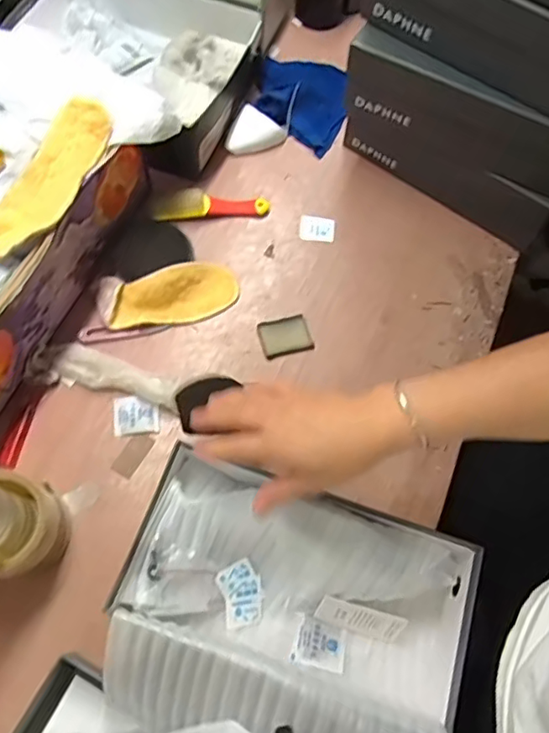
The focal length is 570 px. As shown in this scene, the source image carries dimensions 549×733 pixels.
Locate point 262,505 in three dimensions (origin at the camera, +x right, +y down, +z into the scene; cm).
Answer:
(-0.9, 10.7, 45.0)

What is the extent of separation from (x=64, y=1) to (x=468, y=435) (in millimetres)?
831

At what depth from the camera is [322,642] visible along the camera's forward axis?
1.790 ft

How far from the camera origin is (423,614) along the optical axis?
22.43 inches

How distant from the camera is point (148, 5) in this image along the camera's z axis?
2.668ft

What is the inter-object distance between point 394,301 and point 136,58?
0.522m

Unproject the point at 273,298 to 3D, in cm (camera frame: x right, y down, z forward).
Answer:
(-0.1, -8.5, 70.5)

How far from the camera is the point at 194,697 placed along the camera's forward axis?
480 millimetres

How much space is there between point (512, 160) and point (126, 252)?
467 mm

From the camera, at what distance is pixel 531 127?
1.951ft

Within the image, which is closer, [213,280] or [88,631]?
[88,631]

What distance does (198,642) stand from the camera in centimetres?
47.6

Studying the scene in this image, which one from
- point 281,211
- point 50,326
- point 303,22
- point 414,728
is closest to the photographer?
point 414,728

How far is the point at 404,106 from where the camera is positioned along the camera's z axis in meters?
0.653

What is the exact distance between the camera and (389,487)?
24.07 inches

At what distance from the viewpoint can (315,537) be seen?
519mm

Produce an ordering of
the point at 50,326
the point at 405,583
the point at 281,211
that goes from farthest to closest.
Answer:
the point at 281,211, the point at 50,326, the point at 405,583

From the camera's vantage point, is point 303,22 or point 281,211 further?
point 303,22

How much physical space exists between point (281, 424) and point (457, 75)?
1.430ft

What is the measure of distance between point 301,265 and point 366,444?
1.156 feet

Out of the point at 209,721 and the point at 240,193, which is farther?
the point at 240,193

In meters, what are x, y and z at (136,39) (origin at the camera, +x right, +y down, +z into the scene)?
(-0.209, -0.494, 0.843)

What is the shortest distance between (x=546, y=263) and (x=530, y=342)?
86.9cm
